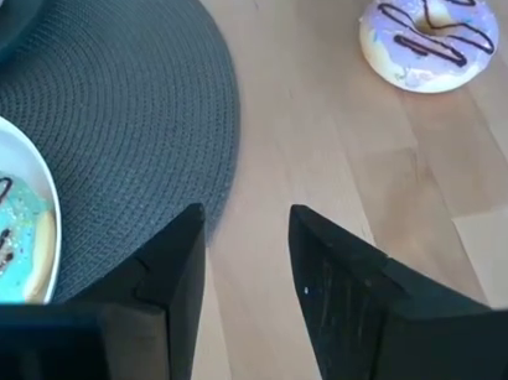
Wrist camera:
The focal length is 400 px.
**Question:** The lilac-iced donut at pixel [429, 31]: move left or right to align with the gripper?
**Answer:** left

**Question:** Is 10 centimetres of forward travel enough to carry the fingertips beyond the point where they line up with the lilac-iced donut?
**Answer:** no

